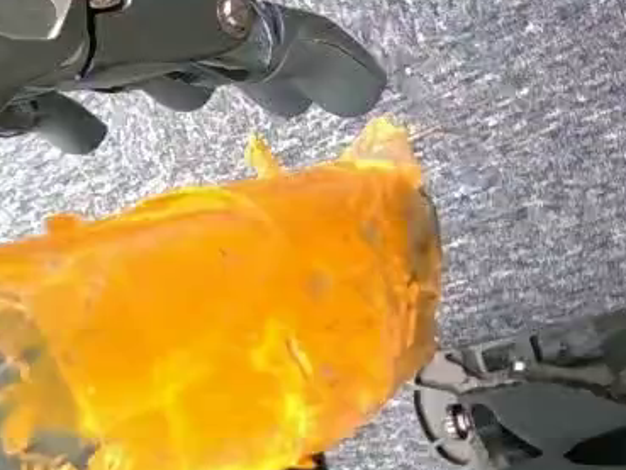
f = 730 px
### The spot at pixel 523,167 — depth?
54.2 cm

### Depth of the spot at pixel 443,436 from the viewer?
55.4 cm

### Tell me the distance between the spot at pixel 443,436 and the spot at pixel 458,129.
22.8 cm

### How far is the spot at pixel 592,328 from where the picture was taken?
50.8 cm

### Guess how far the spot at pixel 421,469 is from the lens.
57.7 cm

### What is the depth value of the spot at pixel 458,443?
54.6 cm

